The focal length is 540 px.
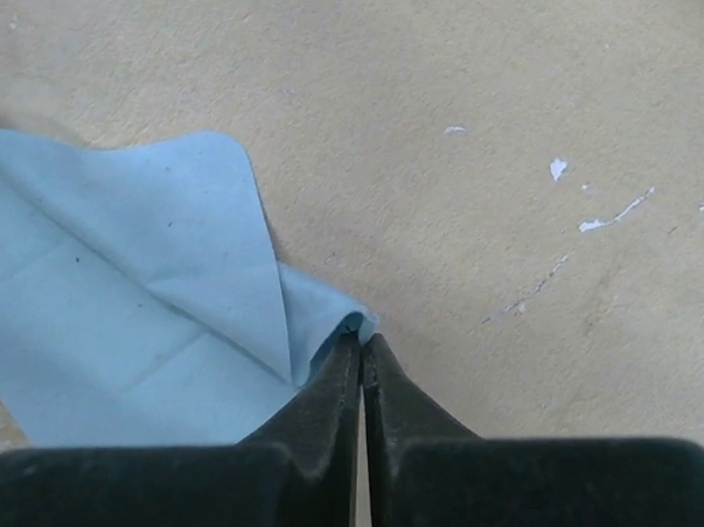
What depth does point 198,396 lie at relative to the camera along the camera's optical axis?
16.2cm

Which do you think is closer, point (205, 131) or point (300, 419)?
point (300, 419)

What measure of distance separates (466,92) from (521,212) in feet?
0.143

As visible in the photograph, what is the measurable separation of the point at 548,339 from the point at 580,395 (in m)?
0.021

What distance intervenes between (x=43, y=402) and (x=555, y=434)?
0.520 ft

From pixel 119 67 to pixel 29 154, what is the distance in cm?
3.8

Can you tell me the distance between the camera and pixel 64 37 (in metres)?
0.172

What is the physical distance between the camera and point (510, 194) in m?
0.175

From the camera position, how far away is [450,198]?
174mm

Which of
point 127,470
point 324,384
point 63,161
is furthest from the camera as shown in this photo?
point 63,161

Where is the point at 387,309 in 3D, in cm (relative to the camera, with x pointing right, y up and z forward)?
(1.1, -1.5, 16.9)

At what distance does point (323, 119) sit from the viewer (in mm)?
174

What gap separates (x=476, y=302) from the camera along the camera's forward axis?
171mm

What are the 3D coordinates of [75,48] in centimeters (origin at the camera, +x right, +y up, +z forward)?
(-8.6, 6.7, 17.2)

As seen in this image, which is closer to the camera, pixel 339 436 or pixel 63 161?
pixel 339 436

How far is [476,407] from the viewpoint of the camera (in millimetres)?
167

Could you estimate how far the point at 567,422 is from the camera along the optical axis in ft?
0.553

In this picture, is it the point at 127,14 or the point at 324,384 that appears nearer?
the point at 324,384

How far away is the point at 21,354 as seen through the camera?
16.1 cm

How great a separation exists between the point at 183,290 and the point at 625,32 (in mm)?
170

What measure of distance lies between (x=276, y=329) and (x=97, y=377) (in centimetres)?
5.6

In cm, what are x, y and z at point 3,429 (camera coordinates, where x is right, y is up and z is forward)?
(-10.3, -4.9, 15.9)

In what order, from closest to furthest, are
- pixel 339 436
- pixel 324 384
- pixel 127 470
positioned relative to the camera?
pixel 127 470 < pixel 339 436 < pixel 324 384
